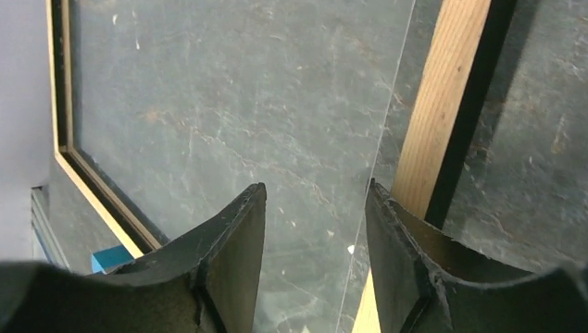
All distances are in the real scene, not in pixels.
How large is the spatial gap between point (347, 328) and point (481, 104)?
0.127 metres

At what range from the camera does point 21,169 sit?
646 millimetres

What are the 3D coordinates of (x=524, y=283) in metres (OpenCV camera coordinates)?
(0.023, 0.012, 0.039)

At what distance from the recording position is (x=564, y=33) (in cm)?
11.1

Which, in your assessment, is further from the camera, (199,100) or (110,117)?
(110,117)

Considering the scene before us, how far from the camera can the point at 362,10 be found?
161 millimetres

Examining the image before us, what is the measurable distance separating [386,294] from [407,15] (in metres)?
0.103

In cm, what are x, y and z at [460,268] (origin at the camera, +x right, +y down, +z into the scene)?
(3.0, 1.8, 7.0)

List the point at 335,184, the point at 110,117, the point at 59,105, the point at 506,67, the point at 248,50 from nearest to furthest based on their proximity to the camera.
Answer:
the point at 506,67, the point at 335,184, the point at 248,50, the point at 110,117, the point at 59,105

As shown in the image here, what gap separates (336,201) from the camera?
19.0cm

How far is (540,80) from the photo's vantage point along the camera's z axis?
0.118m

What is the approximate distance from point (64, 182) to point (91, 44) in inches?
8.91

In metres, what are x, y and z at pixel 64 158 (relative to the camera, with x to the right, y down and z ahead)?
(-0.246, -0.009, 0.445)

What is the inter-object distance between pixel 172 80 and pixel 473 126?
8.46 inches

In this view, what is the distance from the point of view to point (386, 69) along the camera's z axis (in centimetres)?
15.8

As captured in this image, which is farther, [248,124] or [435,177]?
[248,124]

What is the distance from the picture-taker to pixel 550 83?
4.57 inches

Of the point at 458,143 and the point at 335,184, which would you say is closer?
the point at 458,143

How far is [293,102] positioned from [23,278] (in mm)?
172

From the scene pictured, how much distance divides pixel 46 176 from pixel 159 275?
71.8cm

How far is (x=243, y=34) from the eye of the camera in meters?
0.219

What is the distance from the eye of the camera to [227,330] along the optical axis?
0.278 ft

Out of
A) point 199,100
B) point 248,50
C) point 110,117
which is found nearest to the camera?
point 248,50
